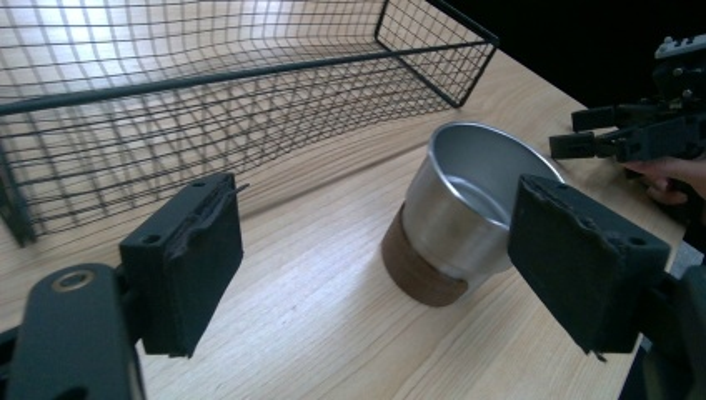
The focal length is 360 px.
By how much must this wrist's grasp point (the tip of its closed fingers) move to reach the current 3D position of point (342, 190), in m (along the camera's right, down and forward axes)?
(-0.013, -0.002, 0.152)

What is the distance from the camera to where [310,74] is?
35.0 centimetres

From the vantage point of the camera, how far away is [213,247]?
3.40 inches

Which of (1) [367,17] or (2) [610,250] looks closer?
(2) [610,250]

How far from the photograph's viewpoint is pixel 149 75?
0.284m

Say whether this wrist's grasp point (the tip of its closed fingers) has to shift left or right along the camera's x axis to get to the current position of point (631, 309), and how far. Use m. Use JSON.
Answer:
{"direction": "right", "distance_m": 0.050}

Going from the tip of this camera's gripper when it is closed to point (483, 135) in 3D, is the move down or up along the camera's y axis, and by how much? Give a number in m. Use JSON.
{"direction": "up", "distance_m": 0.033}

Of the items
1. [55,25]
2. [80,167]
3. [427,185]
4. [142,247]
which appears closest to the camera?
[142,247]

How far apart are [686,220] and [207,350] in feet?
1.440

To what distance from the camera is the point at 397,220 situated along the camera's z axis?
0.214m

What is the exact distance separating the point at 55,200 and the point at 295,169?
0.458ft

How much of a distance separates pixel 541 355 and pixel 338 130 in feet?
0.706

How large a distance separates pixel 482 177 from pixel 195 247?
0.628 ft

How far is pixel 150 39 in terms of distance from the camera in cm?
30.7

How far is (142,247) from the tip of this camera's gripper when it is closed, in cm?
6.2

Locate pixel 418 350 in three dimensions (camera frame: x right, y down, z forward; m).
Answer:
(0.036, 0.082, 0.196)

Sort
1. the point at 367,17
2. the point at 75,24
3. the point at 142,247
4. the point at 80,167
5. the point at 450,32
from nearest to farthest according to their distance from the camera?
1. the point at 142,247
2. the point at 80,167
3. the point at 75,24
4. the point at 367,17
5. the point at 450,32

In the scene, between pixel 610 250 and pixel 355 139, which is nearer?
pixel 610 250

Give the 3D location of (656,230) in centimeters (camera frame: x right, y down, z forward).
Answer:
(28.6, 2.9, 33.7)

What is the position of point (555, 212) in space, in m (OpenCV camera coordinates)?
(0.048, 0.003, 0.086)

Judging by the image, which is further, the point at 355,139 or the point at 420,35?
the point at 420,35

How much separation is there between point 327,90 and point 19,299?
0.261m

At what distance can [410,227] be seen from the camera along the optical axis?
0.194 meters

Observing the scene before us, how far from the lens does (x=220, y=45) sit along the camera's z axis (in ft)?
1.111

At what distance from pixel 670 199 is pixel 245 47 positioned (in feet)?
1.427

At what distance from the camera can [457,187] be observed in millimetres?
236

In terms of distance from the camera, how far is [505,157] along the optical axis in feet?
0.709
